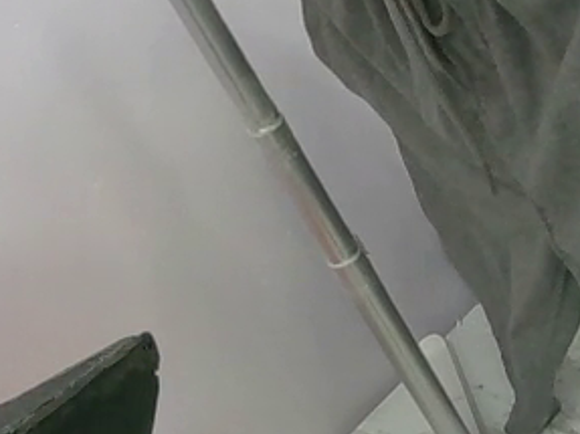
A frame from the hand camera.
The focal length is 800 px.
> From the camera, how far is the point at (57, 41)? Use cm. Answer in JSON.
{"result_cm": 62.0}
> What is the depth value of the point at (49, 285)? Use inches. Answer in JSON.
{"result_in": 25.3}
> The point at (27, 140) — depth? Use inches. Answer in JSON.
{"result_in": 24.5}
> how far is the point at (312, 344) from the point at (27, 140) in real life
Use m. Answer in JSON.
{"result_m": 0.308}
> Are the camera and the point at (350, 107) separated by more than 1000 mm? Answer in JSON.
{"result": false}
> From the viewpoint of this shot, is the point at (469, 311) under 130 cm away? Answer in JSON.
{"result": true}
